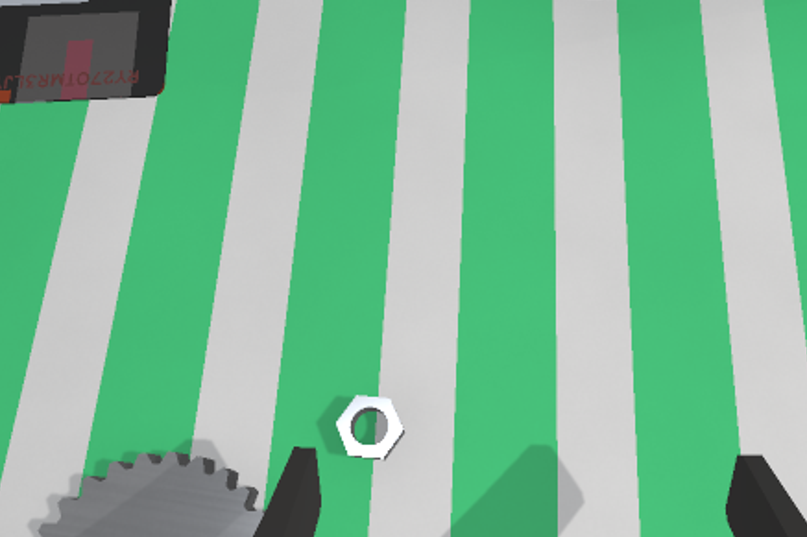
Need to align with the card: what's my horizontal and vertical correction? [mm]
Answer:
left 126, then up 68
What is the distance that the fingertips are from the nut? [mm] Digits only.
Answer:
45
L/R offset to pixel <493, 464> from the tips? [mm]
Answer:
left 4
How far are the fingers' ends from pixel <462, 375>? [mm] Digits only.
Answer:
42
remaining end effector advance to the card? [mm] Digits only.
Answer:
103
